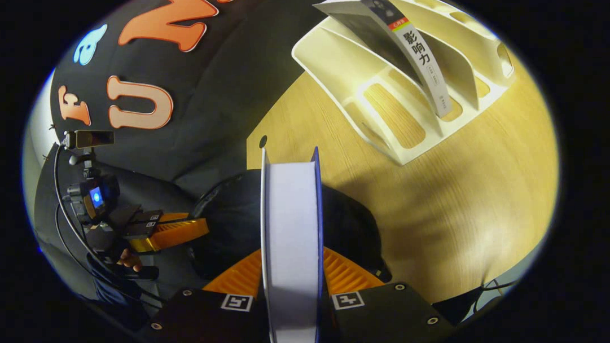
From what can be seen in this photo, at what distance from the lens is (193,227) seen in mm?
214

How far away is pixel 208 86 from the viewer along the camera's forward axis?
0.50m

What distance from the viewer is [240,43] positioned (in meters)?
0.38

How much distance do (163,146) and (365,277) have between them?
37.31 inches

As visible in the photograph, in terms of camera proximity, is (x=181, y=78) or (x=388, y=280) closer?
(x=388, y=280)

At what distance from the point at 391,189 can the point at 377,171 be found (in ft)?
0.15

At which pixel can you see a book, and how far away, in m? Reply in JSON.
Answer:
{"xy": [291, 249], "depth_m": 0.101}

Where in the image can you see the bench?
(460,192)

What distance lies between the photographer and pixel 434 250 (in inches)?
7.18

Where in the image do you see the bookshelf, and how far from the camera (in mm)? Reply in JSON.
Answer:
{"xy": [376, 91], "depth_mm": 319}

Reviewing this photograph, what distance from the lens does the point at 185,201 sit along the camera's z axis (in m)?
0.82

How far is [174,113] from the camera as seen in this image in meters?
0.54

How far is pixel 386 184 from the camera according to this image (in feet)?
0.91

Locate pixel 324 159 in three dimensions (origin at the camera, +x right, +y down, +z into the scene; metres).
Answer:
(0.044, -0.030, 0.402)

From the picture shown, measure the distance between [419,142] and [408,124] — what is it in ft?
0.14

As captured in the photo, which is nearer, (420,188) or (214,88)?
(420,188)

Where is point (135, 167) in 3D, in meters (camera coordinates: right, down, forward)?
(-0.970, -0.033, 0.708)

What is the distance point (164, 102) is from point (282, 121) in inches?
18.03

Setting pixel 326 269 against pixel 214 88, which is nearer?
pixel 326 269

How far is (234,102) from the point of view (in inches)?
23.98
